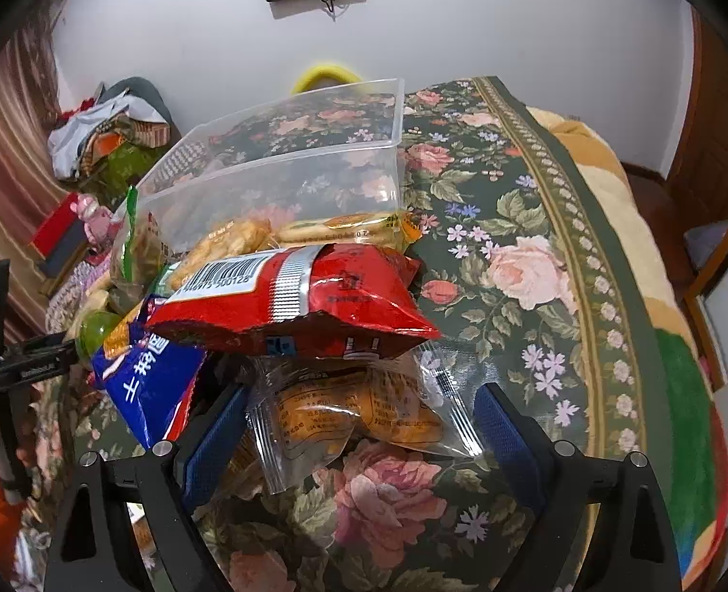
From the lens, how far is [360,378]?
0.332 feet

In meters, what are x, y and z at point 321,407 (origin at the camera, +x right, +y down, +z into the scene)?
(-0.014, 0.038, 0.096)

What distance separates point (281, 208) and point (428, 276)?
10.7 cm

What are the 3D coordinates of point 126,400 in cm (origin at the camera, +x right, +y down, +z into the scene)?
(-9.7, 4.1, 8.7)

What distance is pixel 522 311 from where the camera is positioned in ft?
0.462

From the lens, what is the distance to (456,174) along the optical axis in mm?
232

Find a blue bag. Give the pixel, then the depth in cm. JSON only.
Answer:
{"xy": [150, 374], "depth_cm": 9.4}

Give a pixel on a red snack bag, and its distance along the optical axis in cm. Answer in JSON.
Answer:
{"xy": [299, 302], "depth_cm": 7.4}

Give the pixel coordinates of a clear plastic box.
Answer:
(294,158)

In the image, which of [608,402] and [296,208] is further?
[296,208]

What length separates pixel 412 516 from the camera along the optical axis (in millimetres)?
90

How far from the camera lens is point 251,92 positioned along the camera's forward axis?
1135 millimetres

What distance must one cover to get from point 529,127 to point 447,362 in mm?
327

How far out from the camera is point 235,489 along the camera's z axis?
10.7cm

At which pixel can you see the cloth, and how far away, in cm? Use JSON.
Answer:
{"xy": [515, 277], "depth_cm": 15.4}

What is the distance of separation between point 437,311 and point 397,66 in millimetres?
1376

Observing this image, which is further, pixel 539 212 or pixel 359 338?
pixel 539 212

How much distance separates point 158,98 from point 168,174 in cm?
149.1

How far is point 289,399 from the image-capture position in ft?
0.324

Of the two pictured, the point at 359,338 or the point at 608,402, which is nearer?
the point at 359,338

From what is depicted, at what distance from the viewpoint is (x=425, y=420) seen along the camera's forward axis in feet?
0.345
